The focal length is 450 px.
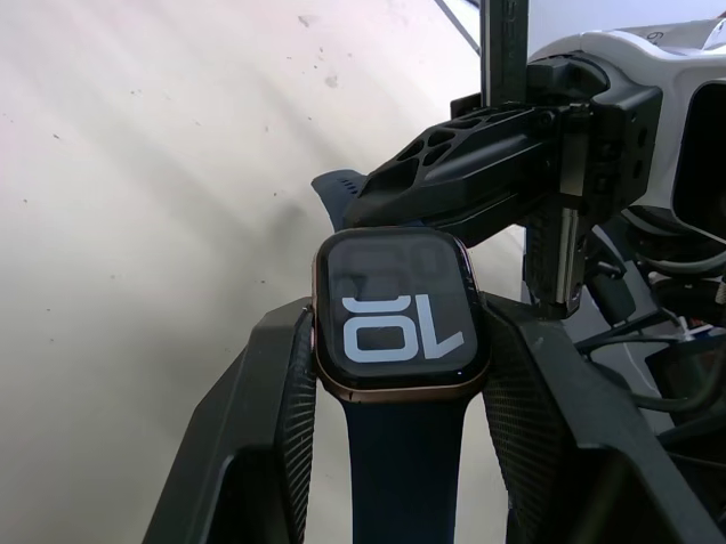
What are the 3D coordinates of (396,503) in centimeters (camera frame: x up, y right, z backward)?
(-4.7, 0.7, -9.0)

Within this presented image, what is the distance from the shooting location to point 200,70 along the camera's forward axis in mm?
227

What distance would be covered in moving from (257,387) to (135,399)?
9.7 cm

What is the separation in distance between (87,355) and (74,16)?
153 millimetres

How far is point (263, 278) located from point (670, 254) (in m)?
0.228

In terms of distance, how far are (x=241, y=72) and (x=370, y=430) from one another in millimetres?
227

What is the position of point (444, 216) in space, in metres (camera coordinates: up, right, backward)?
(0.014, 0.020, -0.112)

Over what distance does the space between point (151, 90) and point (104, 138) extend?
40mm

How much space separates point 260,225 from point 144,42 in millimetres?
105

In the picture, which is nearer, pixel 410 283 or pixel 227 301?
pixel 410 283

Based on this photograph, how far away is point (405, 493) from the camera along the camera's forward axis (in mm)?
89

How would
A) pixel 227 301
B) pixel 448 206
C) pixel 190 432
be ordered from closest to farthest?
pixel 190 432 < pixel 448 206 < pixel 227 301

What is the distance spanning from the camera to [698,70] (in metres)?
0.123

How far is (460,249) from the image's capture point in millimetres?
102

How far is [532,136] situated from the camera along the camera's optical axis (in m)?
0.127

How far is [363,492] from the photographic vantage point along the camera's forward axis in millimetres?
89

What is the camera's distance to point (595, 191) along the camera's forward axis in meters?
0.132

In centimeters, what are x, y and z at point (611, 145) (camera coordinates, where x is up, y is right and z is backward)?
(3.6, 7.1, -12.6)

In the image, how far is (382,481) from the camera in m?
0.089

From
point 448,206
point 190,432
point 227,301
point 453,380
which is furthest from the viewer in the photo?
point 227,301

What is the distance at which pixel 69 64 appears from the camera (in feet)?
0.587

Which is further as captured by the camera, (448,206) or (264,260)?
(264,260)

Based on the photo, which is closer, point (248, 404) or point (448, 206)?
point (248, 404)
